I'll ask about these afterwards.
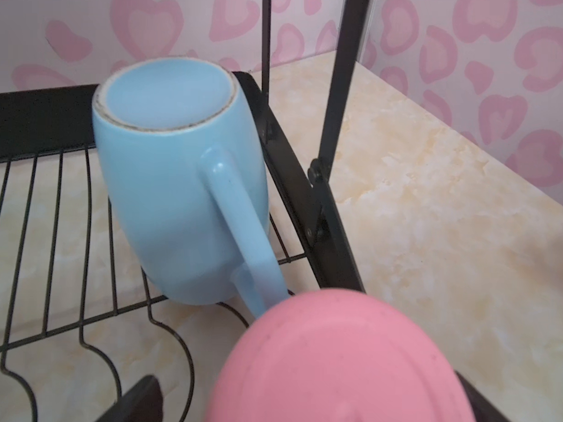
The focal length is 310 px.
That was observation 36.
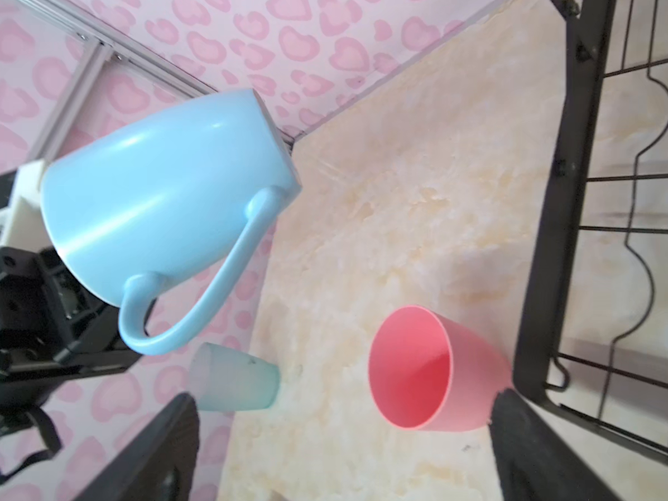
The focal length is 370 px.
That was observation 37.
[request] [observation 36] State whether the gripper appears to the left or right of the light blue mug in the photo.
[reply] Right
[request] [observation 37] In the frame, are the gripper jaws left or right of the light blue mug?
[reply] Right
